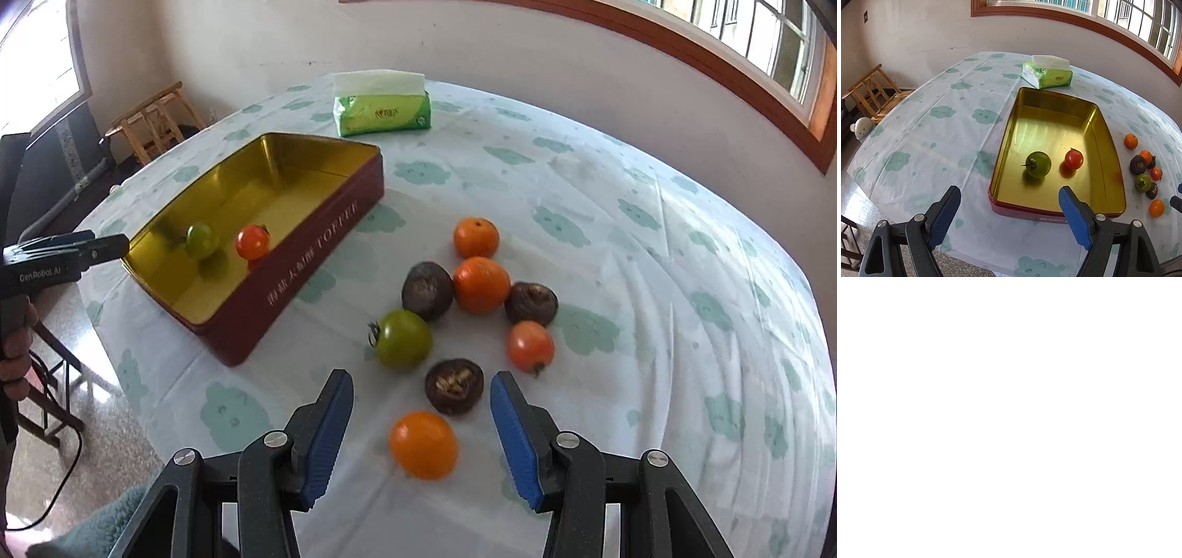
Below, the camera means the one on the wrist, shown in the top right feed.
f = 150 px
(1) In three-dimensional space, how far apart are the surface at <921, 154> and the red tomato at <1073, 158>?
Solution: 25.4 centimetres.
(2) How far is the green tomato at <1038, 164> away from the tissue pack at <1047, 75>?
Solution: 27.9 centimetres.
(3) Find the depth of the surface at <999, 204>.
Solution: 13.6 centimetres.
(4) Determine whether the tissue pack at <1047, 75> or the green tomato at <1038, 164> is closer to the camera.
Solution: The green tomato.
(5) The surface at <1007, 212> or the red tomato at <1073, 158>, farther from camera?
Solution: The red tomato at <1073, 158>.
(6) Let me know the depth of the surface at <921, 154>.
Solution: 21.9 centimetres.
